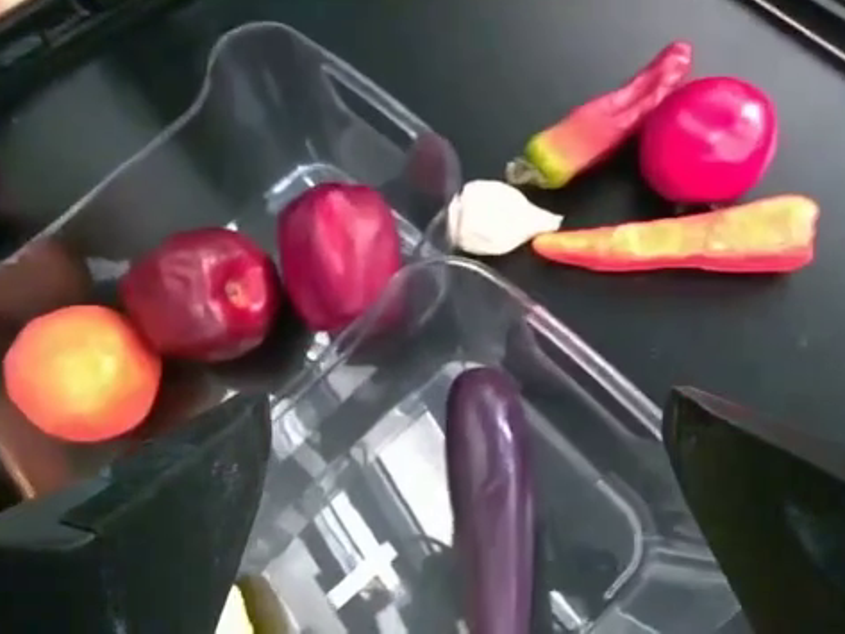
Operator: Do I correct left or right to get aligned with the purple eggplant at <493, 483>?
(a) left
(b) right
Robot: b
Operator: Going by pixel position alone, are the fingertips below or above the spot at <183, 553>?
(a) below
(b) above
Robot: b
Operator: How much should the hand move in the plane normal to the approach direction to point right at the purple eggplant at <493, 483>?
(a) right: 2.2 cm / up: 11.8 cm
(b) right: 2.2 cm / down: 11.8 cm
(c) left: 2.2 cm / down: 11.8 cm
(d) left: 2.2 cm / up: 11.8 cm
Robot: b
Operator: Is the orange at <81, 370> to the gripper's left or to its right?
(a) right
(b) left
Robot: b
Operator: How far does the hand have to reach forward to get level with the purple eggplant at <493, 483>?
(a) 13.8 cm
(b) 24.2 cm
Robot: a
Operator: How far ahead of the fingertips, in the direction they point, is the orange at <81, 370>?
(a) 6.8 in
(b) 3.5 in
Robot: a
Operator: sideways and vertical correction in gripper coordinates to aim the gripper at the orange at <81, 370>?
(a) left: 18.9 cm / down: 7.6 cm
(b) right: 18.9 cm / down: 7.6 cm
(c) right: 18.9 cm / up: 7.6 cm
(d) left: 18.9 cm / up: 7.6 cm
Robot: a
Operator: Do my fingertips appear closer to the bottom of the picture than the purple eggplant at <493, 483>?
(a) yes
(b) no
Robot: b
